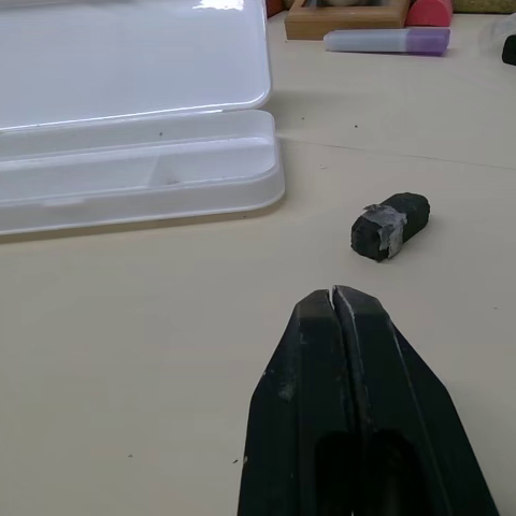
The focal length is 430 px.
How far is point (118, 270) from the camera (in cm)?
17.8
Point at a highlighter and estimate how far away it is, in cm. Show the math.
Pixel: (419, 40)
Edge pixels: (324, 37), (447, 42)
Size in the image = √((447 - 324)² + (42 - 37)²) = 123 px
True size ≈ 11.5 cm
Depth = focal length · true size / size in the image = 430 · 11.5 / 123 = 40.2 cm
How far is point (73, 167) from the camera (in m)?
0.257
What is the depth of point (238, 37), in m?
0.270
